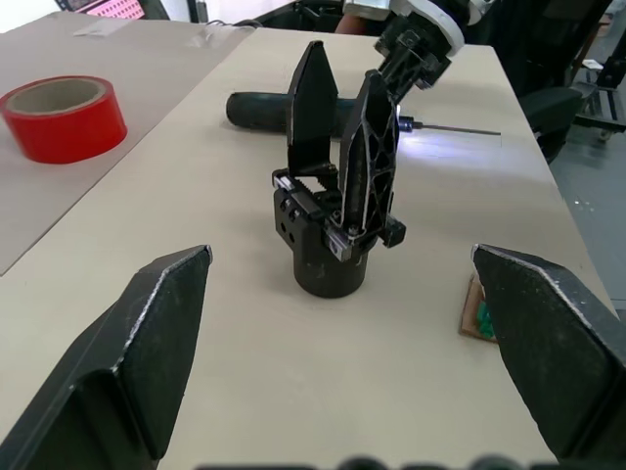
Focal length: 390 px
Query: Looking at this photo, is the spot at pixel column 571, row 314 or the spot at pixel column 324, row 247 farther from where the picture was taken? Use a full sentence.
Result: Of the two, the spot at pixel column 571, row 314 and the spot at pixel column 324, row 247, the farther is the spot at pixel column 324, row 247.
Query: Please verify whether the lens is less than 14 cm from the spot at pixel column 565, row 307.
Result: yes
Query: How far does the spot at pixel column 565, row 307 sit from the spot at pixel column 289, row 122? A rough figure will do. Use a full sentence.
Result: The distance of the spot at pixel column 289, row 122 from the spot at pixel column 565, row 307 is about 17 cm.
Query: Quick one: depth of the spot at pixel column 105, row 203? A rough figure will do. Use a full sentence.
Result: The image puts the spot at pixel column 105, row 203 at a depth of 31 cm.
Query: Is it the case that the spot at pixel column 289, row 122 is closer to the camera than the spot at pixel column 25, row 122?
Result: yes
Query: Depth reading at the spot at pixel column 260, row 303? A rough figure will do. Use a full sentence.
Result: The camera depth at the spot at pixel column 260, row 303 is 23 cm.
Query: how far between the spot at pixel column 571, row 314 and the spot at pixel column 25, row 122
A rough figure will do. Use a full sentence.
Result: The actual distance between the spot at pixel column 571, row 314 and the spot at pixel column 25, row 122 is close to 41 cm.
